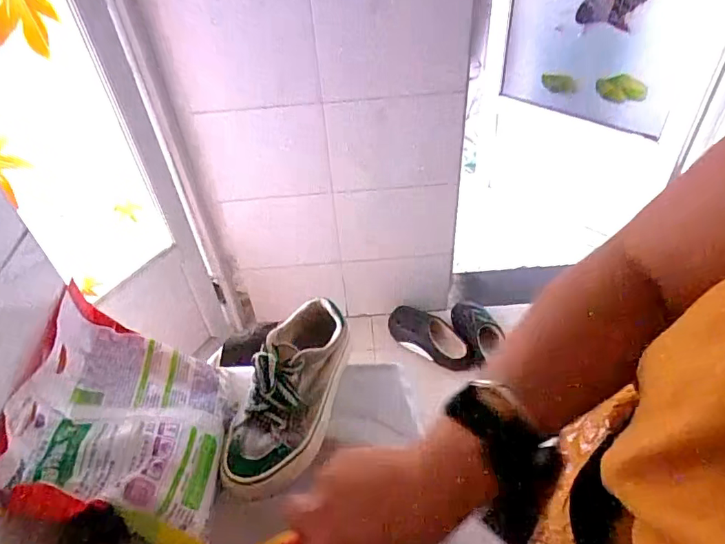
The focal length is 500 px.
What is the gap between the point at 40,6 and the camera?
0.847 meters

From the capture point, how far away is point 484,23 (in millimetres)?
1768

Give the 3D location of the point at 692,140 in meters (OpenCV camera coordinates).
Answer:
(0.861, -0.342, 1.314)

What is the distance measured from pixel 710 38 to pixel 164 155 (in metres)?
1.286

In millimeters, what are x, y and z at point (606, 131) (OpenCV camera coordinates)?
(754, -432, 1553)

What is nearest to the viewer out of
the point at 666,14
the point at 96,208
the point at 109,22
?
the point at 109,22

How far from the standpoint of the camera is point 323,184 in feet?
4.514

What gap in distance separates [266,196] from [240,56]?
372mm

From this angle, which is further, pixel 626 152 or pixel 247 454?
pixel 626 152

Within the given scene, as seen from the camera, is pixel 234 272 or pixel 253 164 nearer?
pixel 253 164

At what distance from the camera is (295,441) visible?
0.539 meters

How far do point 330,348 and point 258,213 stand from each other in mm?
861

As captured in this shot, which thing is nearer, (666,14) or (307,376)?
(307,376)

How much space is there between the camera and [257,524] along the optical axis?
504mm

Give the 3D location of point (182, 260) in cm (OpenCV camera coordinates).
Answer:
(-47.9, -3.0, 134.3)

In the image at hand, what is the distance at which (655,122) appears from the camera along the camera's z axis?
4.530ft

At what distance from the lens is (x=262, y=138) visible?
123.1 centimetres

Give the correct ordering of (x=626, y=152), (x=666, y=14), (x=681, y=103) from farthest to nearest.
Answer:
(x=626, y=152), (x=681, y=103), (x=666, y=14)

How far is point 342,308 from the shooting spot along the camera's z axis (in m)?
1.573

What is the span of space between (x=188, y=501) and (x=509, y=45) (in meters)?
1.449

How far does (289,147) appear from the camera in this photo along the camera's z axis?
1269 mm

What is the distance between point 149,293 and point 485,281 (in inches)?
40.08

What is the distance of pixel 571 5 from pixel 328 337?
1.166 m
